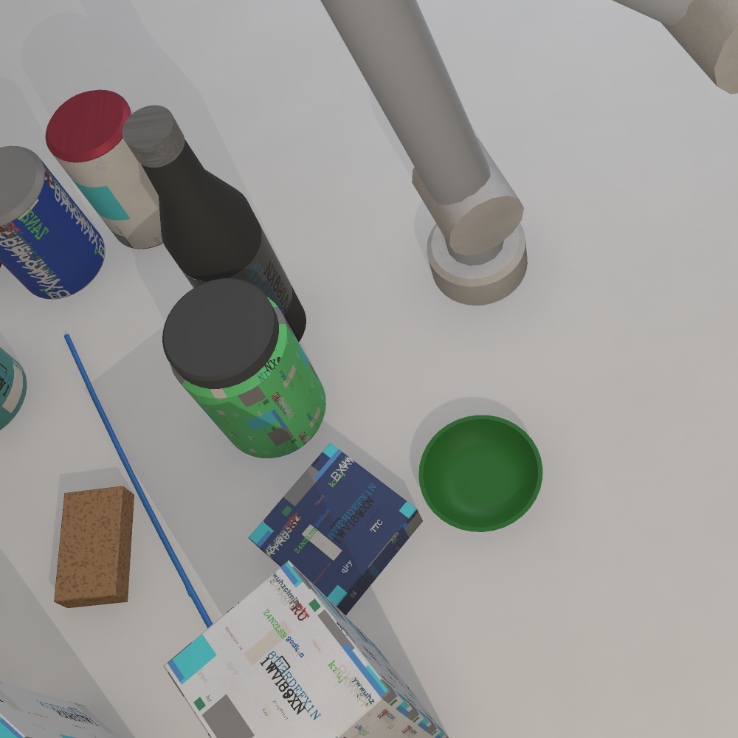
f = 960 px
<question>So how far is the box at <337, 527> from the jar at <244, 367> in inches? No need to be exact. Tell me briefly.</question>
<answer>About 5 in, straight-line.</answer>
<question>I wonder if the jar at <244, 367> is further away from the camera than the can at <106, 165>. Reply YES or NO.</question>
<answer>NO</answer>
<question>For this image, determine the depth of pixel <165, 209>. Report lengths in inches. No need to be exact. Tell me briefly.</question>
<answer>Somewhere near 23 in.</answer>
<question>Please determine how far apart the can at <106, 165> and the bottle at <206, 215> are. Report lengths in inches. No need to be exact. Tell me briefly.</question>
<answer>About 6 in apart.</answer>
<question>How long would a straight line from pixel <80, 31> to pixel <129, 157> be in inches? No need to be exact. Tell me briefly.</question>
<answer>About 12 in.</answer>
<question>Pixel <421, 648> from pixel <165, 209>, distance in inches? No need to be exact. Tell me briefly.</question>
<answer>approx 12 in</answer>
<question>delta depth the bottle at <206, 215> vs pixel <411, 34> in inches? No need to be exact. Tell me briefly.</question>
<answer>Roughly 4 in.</answer>
